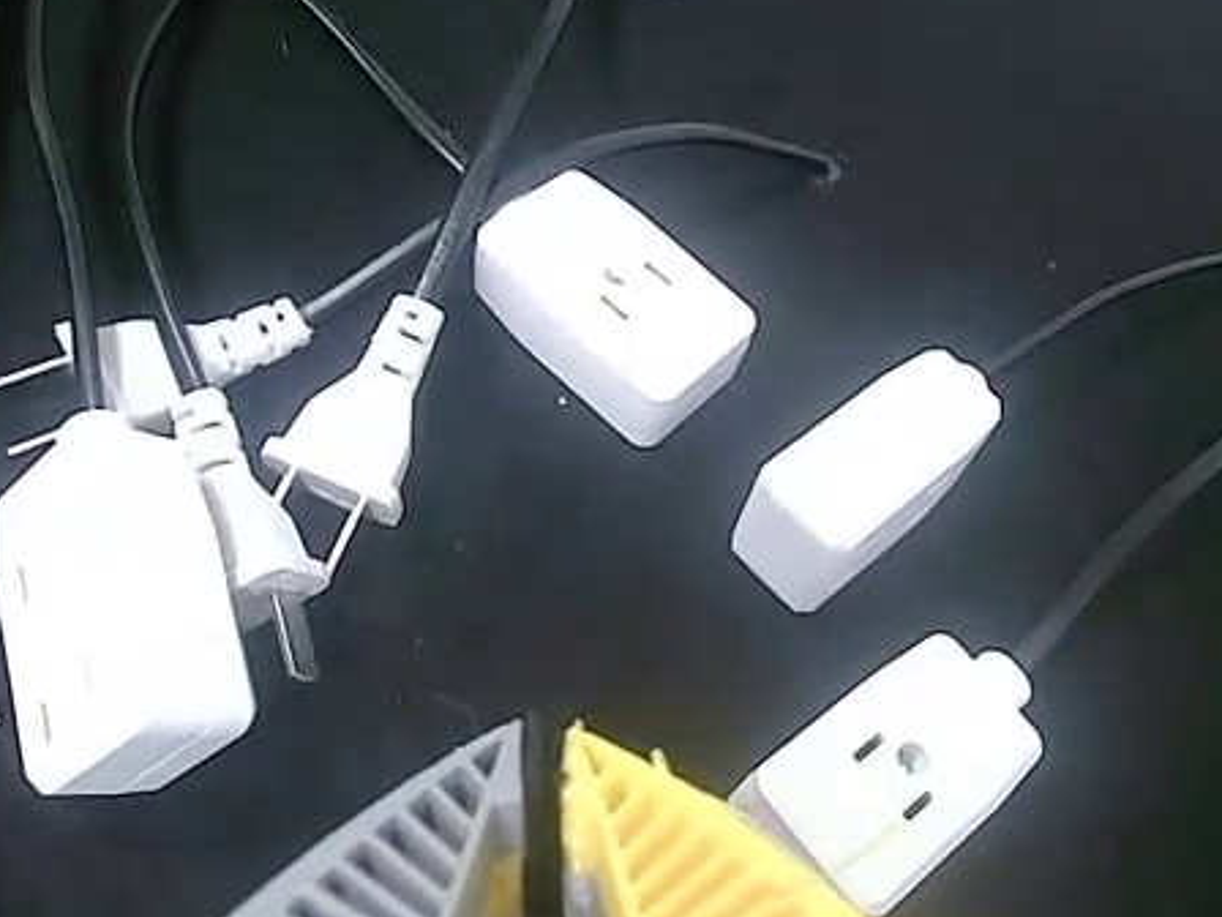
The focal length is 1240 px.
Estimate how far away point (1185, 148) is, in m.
0.299
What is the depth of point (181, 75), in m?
0.246
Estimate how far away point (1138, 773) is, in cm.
23.0
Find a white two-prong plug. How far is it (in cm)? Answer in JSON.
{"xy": [274, 574], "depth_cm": 19.0}
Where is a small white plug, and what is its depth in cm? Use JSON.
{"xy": [860, 478], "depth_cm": 20.8}
